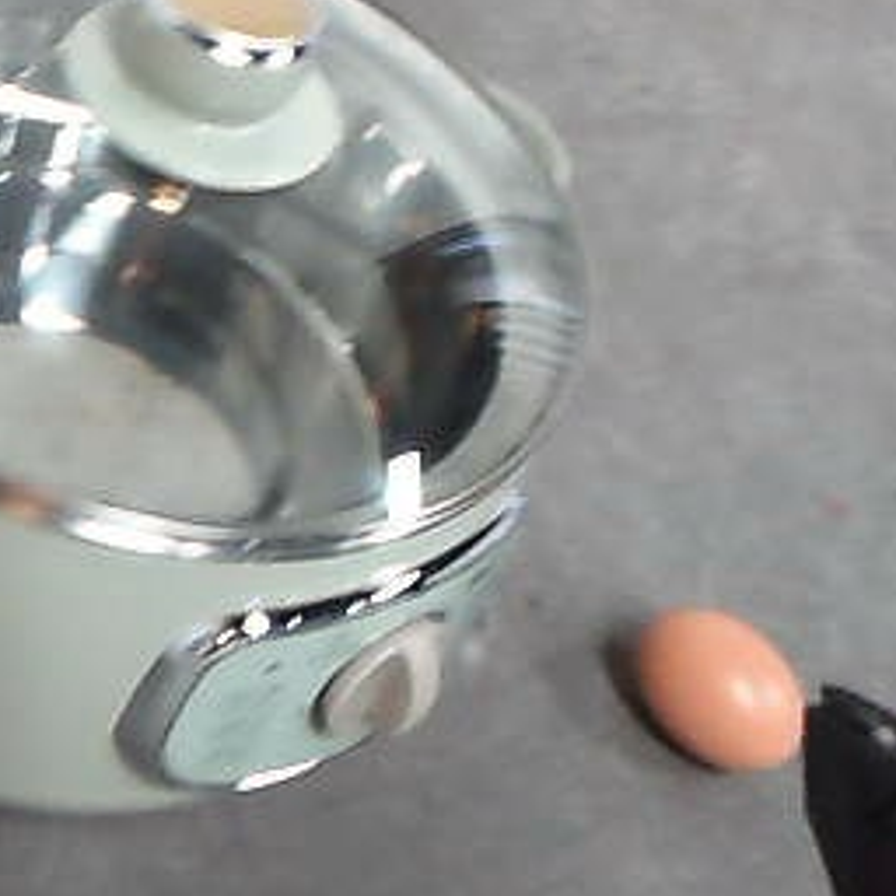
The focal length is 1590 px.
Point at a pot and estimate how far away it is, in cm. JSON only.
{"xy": [113, 306], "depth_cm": 52.9}
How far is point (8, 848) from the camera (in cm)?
42.9
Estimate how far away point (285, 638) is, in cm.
35.1
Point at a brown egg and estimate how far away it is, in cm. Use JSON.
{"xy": [719, 687], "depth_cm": 51.0}
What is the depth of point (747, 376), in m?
0.67
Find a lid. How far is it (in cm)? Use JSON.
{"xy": [134, 232], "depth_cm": 51.2}
